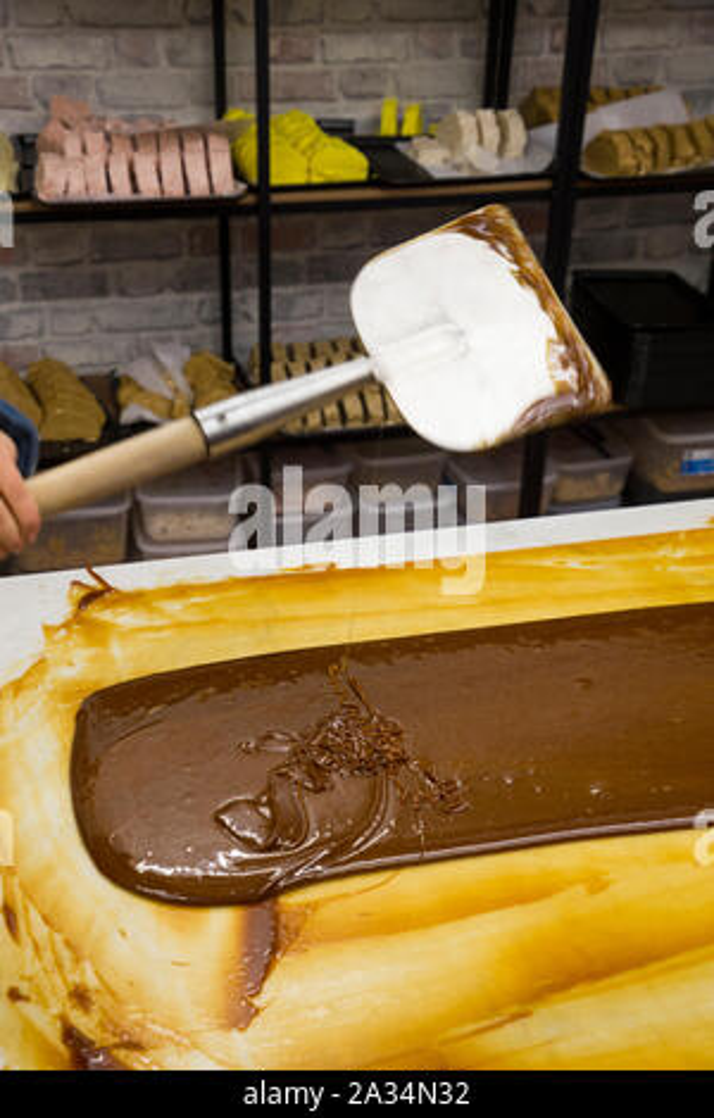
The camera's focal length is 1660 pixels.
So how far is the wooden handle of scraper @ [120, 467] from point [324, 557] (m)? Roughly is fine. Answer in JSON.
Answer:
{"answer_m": 0.5}
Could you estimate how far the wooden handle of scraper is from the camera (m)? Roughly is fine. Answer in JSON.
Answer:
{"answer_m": 1.6}
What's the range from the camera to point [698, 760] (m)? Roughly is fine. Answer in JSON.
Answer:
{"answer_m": 1.7}
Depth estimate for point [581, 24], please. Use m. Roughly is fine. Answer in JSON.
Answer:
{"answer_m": 2.3}
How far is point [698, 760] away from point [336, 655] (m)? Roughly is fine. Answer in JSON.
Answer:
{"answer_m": 0.4}
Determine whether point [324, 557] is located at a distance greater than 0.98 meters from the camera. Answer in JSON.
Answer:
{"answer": true}
